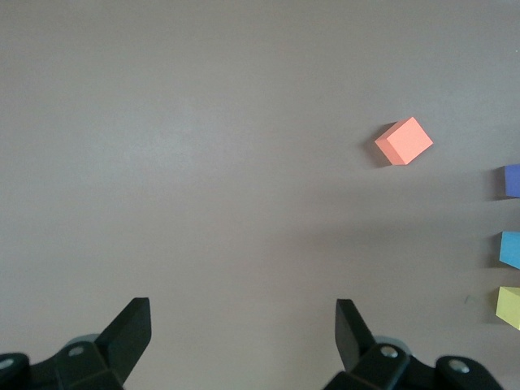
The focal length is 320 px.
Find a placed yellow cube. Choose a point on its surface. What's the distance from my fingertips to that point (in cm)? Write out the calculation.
Where the fingertips would meet: at (242, 317), depth ~ 16.4 cm
Placed yellow cube: at (508, 305), depth ~ 61.7 cm
Ahead = object depth - fingertip depth = 61.7 - 16.4 = 45.3 cm
Right of the fingertips ~ 49.6 cm
Down from the fingertips ~ 14.9 cm
Distance = sqrt(ahead**2 + right**2 + down**2) = sqrt(45.3**2 + 49.6**2 + 14.9**2) = 68.8 cm
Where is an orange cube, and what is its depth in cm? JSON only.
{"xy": [405, 140], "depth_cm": 55.4}
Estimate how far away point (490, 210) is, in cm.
62.6
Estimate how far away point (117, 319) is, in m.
0.127
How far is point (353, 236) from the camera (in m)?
0.637
